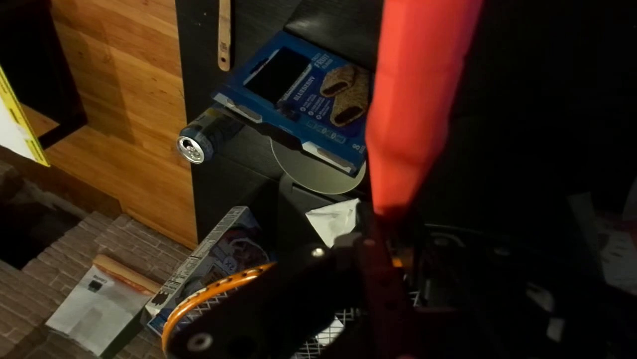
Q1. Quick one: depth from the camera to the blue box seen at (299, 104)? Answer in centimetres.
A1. Around 48.3 centimetres

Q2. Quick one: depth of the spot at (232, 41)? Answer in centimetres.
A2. Around 60.6 centimetres

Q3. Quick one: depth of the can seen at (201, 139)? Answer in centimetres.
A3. Around 62.8 centimetres

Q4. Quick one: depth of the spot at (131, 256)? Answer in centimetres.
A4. Around 336.6 centimetres

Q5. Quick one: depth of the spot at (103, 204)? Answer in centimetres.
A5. Around 345.1 centimetres

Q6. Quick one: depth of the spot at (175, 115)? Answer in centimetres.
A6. Around 212.2 centimetres

